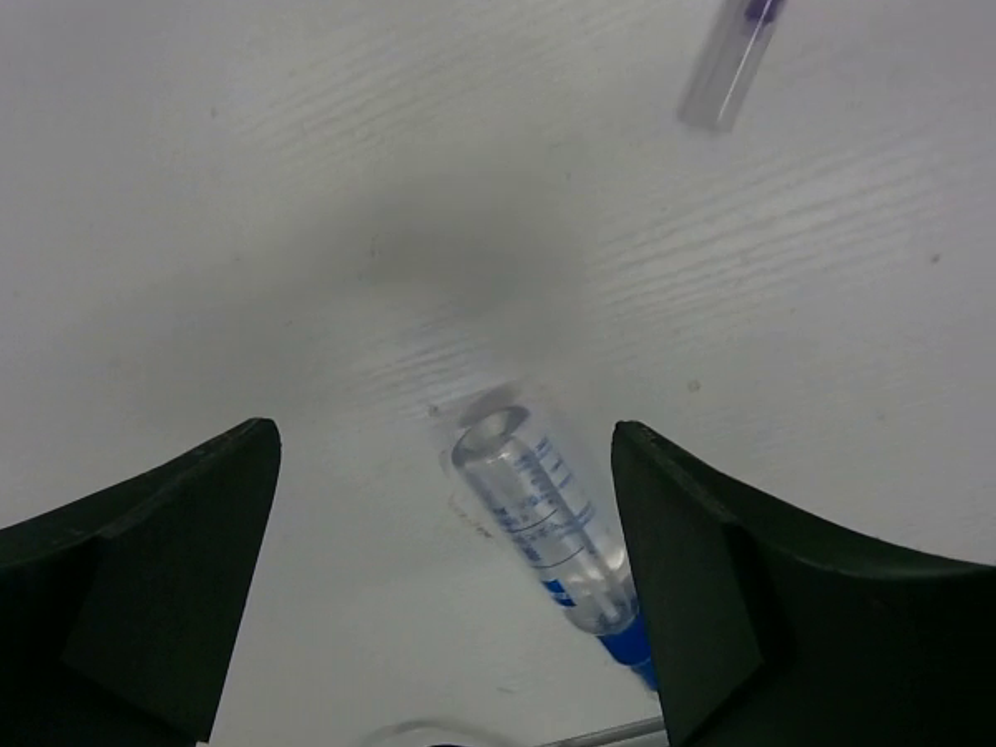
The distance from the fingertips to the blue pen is 140 millimeters.
